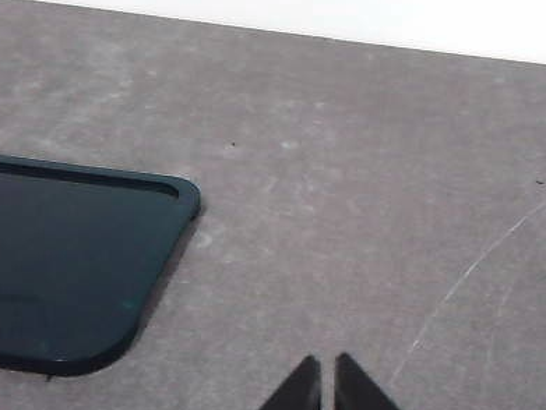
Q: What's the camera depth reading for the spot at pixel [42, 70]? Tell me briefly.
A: About 56.0 centimeters from the camera.
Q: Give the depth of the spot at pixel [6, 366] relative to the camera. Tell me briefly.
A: 27.4 centimeters or so.
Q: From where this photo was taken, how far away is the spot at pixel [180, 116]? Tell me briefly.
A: Maybe 50.3 centimeters.
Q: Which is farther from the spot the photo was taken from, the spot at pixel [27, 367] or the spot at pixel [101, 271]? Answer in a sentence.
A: The spot at pixel [101, 271] is deeper.
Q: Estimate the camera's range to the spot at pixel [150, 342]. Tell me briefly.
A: Estimated at 29.0 centimeters.
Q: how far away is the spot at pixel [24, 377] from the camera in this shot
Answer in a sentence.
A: That's 27.0 centimeters.
